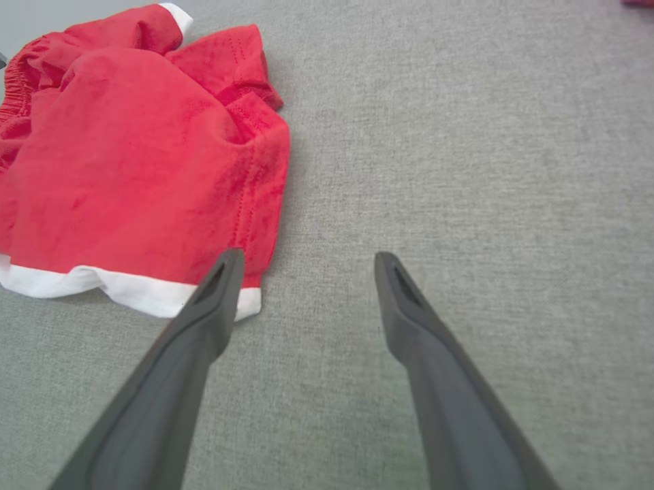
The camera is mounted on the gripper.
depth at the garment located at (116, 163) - 16.5 centimetres
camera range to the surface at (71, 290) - 15.3 centimetres
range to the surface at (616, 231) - 12.4 centimetres
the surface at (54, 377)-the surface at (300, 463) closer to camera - the surface at (300, 463)
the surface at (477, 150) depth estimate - 15.1 centimetres
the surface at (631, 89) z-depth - 14.7 centimetres
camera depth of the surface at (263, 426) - 12.9 centimetres
